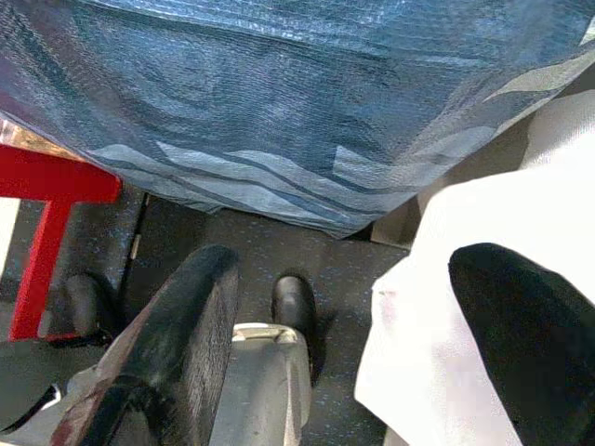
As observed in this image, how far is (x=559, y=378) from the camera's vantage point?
6.5 centimetres

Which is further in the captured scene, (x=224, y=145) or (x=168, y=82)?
(x=224, y=145)

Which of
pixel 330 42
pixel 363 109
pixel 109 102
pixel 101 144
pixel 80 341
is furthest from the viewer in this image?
pixel 80 341

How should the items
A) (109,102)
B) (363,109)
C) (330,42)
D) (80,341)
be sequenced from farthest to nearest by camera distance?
(80,341), (109,102), (363,109), (330,42)

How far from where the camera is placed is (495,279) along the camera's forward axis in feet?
0.271

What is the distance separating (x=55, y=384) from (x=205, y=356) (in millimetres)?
478

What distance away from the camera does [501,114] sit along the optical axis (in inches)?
8.11

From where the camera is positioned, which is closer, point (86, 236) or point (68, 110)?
point (68, 110)

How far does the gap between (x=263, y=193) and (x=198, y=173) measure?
68 millimetres

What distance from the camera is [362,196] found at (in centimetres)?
29.5

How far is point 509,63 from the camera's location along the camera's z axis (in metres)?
0.152

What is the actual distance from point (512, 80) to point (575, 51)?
2.4 centimetres

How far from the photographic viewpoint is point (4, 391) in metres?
0.369

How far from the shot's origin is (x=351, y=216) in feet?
1.171

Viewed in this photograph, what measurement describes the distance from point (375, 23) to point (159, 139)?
17.5 cm

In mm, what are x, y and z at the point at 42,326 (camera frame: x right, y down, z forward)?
(-434, 182, 628)

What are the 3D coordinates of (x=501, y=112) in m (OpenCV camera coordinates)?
(0.112, -0.059, 0.203)

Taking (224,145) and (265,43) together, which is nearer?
(265,43)

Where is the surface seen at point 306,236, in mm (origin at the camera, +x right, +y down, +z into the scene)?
(15, 29, 634)

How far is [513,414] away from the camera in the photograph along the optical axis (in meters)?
0.077

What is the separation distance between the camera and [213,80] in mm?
182

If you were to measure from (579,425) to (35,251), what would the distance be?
602 mm

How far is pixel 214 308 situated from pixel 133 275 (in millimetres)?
632
